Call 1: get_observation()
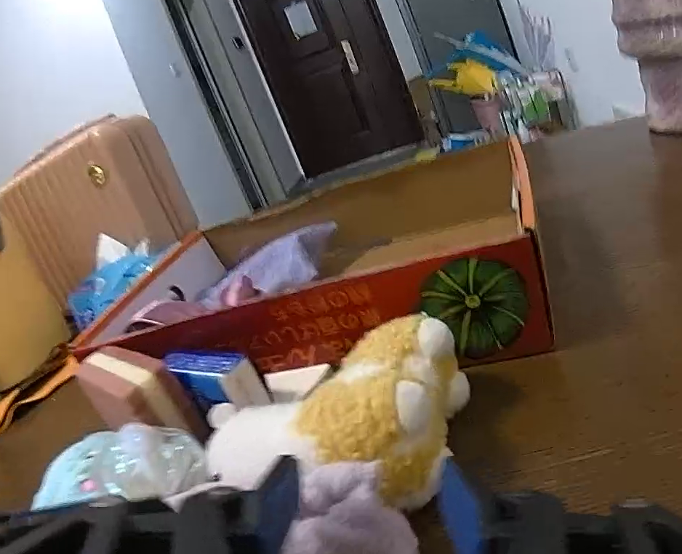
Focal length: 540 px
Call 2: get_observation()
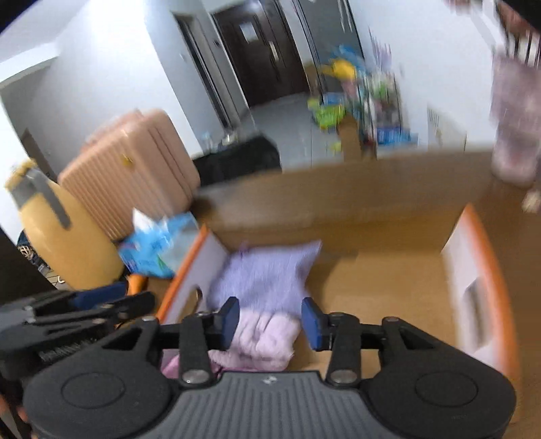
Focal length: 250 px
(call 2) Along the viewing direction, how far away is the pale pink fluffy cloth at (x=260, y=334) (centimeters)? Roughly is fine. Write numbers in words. twenty-three centimetres
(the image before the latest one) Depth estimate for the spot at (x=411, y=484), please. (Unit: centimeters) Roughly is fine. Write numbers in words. nineteen centimetres
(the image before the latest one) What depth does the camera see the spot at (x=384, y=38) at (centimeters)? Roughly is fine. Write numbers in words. four hundred forty-six centimetres
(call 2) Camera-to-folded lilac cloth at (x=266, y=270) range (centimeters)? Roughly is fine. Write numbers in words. twenty-nine centimetres
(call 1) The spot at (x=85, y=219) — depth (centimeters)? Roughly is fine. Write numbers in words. sixty-eight centimetres
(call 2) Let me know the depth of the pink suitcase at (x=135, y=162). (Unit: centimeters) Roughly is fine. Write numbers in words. thirty-nine centimetres
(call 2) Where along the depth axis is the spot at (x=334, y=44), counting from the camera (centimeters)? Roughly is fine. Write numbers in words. one hundred ninety-seven centimetres
